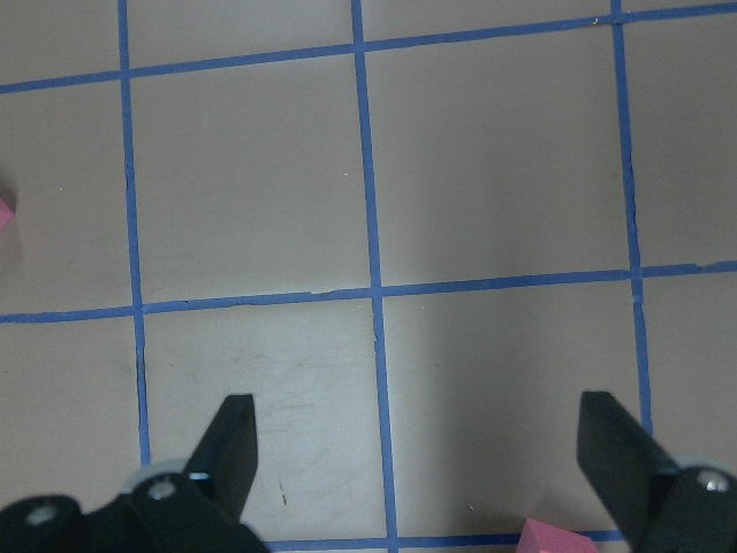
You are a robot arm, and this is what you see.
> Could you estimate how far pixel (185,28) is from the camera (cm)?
53.5 cm
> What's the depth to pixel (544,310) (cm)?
49.9 cm
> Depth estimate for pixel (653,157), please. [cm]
49.4 cm
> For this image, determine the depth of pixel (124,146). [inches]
21.2 in
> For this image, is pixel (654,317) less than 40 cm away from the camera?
Nope
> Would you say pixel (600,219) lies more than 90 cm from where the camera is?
Nope
